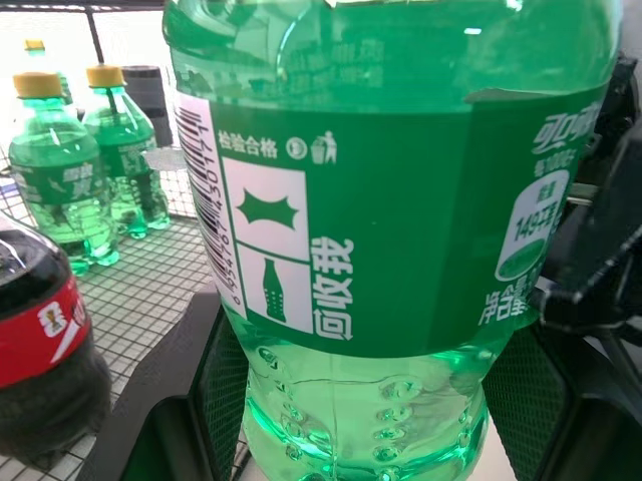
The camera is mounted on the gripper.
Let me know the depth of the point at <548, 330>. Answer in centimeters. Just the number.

6.7

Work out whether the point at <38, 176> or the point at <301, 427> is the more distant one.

point at <38, 176>

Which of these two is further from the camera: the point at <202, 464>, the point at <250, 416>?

point at <250, 416>

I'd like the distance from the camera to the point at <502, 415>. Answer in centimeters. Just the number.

7.5

